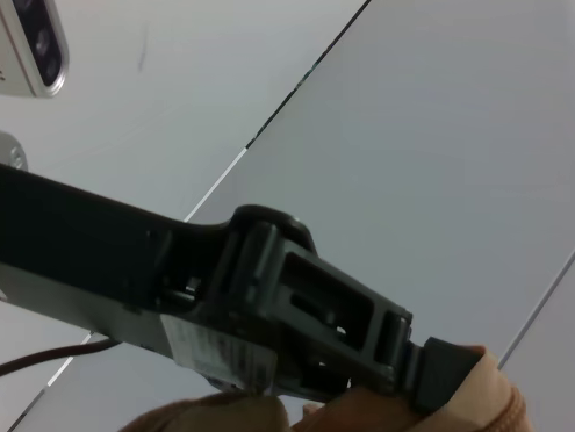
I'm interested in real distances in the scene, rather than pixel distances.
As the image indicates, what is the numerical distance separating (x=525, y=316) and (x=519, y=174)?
122 mm

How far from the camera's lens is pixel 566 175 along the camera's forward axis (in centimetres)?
55.0

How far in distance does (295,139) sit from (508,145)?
19.5 centimetres

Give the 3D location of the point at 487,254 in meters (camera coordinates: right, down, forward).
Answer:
(0.151, 0.030, 0.538)

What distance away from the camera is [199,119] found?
66.0cm

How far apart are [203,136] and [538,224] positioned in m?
0.311

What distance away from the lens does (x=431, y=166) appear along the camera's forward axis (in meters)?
0.601

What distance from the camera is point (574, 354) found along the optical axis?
0.474 metres

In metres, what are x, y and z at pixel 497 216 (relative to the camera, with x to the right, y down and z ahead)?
(0.163, 0.001, 0.553)

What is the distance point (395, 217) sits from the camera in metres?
0.587

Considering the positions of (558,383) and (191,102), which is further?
(191,102)

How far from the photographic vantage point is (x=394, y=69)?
67.2cm

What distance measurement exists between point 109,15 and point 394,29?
0.923 ft

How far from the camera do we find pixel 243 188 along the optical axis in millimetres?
666

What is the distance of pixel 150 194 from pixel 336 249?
0.189 meters

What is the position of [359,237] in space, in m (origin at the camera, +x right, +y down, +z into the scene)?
(0.061, 0.018, 0.591)

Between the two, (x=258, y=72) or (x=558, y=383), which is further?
(x=258, y=72)

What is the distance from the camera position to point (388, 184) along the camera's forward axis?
23.94 inches

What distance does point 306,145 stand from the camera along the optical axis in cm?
66.5

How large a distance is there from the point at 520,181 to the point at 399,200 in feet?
0.317
